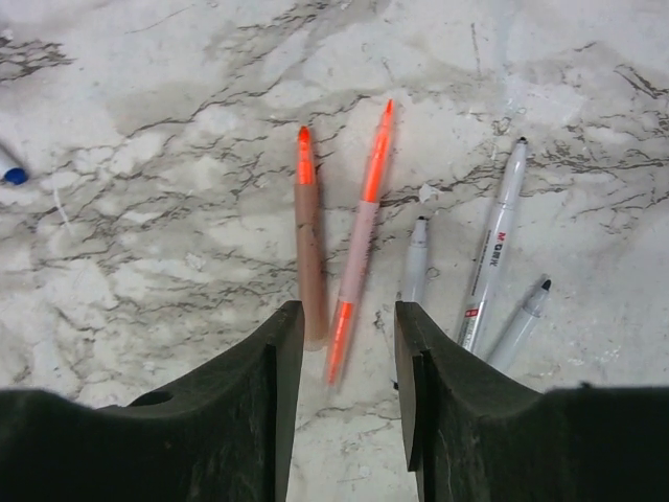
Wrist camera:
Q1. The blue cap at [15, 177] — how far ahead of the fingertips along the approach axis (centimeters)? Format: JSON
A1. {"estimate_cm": 10.1}

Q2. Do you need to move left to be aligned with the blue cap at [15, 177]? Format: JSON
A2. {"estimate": true}

